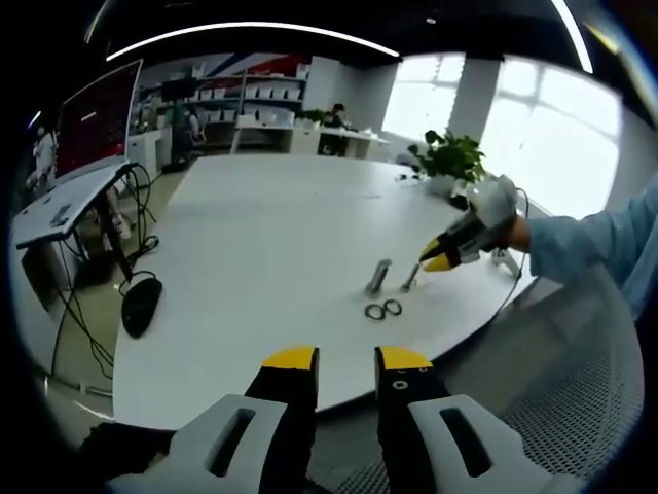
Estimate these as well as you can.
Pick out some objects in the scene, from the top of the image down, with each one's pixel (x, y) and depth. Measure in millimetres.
- green potted plant: [315, 117], 2889 mm
- green potted plant: [448, 159], 894 mm

